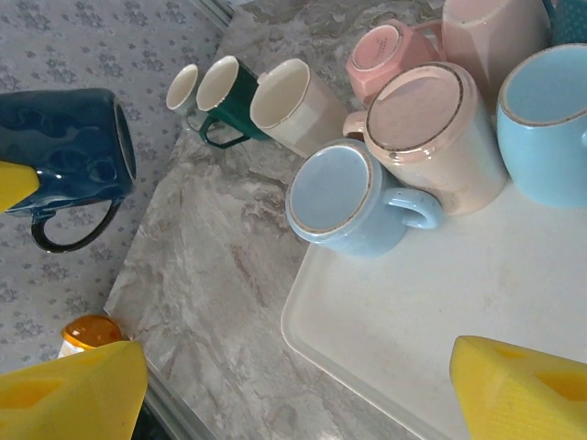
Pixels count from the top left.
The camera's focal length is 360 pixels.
Using camera axes x right, y down, z forward, what displacement in meters would take the gripper's fingertips to the handle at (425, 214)? Answer: (0.107, -0.040, 0.202)
How is the light-blue mug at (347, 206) positioned relative to the gripper's fingertips? Answer with x, y, z in meters, where the camera axes are x right, y down, z forward. Answer: (0.044, -0.047, 0.213)
